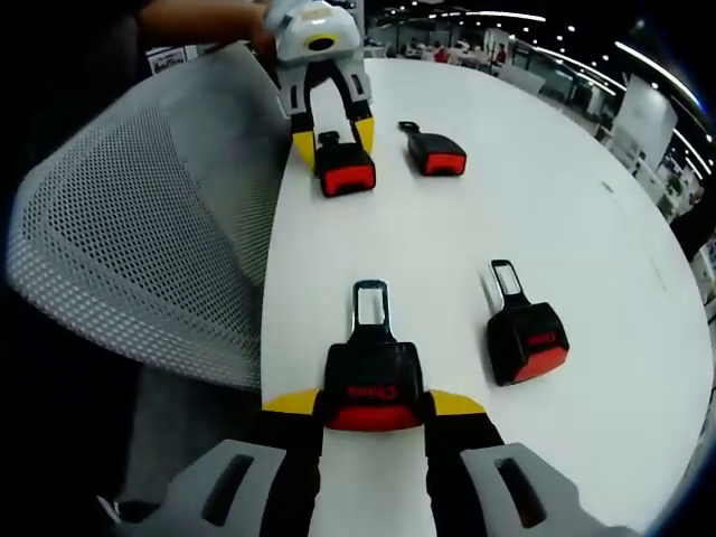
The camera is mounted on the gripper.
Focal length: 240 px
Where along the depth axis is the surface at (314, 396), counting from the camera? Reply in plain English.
Depth: 0.092 metres.
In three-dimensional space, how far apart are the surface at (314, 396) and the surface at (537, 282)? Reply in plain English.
They're about 0.190 metres apart.
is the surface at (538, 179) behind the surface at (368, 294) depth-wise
Yes
